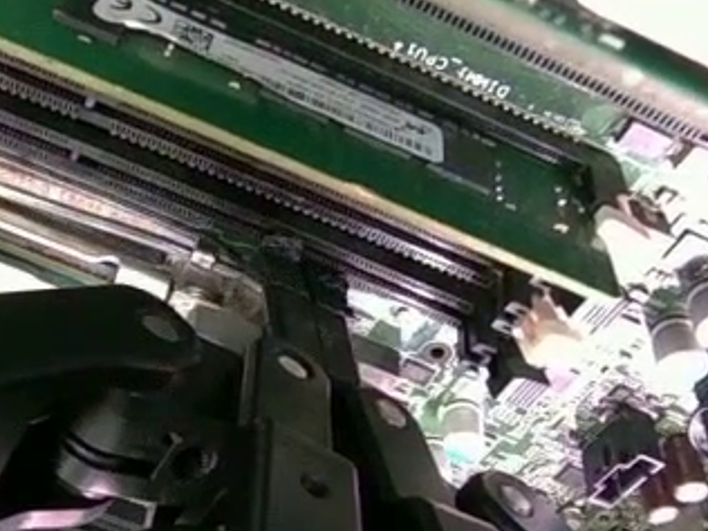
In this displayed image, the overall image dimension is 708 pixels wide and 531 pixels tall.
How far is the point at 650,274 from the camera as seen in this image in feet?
0.51

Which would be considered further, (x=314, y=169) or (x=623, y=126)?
(x=623, y=126)

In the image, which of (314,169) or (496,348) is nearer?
(314,169)

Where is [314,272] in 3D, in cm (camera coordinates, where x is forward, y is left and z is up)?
(15.0, 0.7, -0.1)

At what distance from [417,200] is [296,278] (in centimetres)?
3.9

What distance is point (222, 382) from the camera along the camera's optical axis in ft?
0.38

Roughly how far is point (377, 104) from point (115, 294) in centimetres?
4.3

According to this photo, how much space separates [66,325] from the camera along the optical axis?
0.10 m

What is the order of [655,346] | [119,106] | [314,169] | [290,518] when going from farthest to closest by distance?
1. [655,346]
2. [119,106]
3. [314,169]
4. [290,518]

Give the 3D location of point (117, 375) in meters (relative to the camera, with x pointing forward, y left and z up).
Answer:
(0.099, 0.027, -0.013)

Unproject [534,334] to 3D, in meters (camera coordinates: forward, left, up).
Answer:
(0.143, -0.027, -0.011)

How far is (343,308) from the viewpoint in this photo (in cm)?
15.1

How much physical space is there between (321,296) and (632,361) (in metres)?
0.06

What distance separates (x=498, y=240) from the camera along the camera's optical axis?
0.371 ft

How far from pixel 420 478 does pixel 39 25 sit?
2.78 inches

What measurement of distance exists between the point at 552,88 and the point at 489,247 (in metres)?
0.03

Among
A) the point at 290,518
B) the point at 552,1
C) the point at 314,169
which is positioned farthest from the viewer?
the point at 314,169

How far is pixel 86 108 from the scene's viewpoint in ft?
0.44

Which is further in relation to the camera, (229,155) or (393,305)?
(393,305)

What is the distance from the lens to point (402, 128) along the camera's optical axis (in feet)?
0.39

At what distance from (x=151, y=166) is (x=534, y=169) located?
5.8 cm

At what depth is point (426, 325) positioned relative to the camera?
16.5cm

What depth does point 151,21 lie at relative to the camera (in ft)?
0.36
